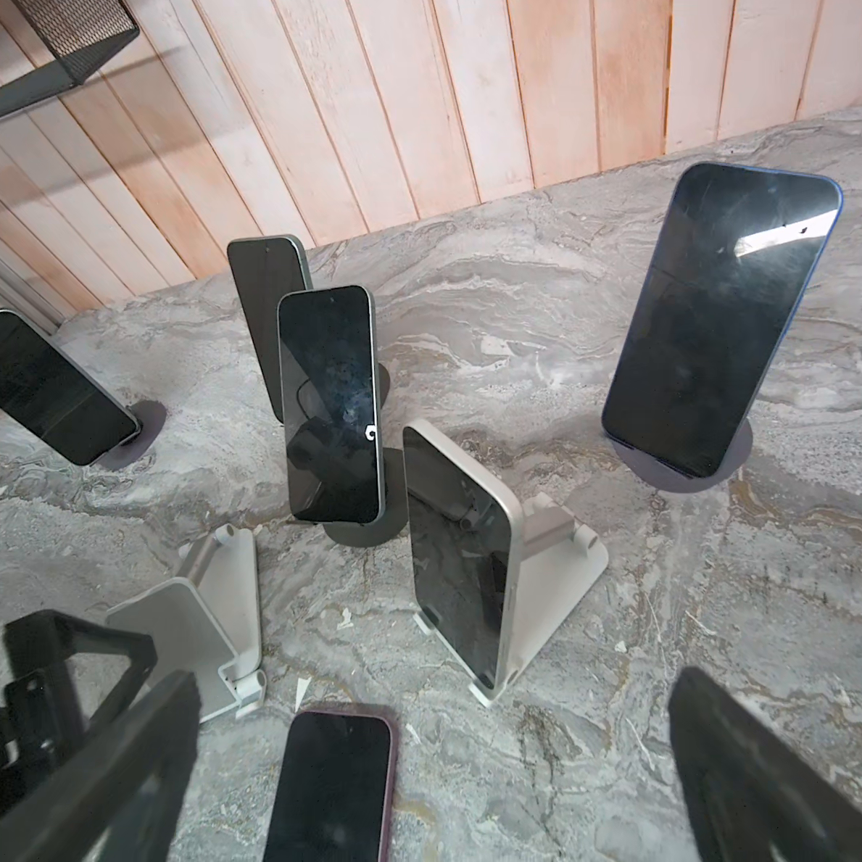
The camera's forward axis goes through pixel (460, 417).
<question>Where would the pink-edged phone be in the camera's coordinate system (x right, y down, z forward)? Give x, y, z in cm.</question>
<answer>(-5.5, 20.4, 27.2)</answer>
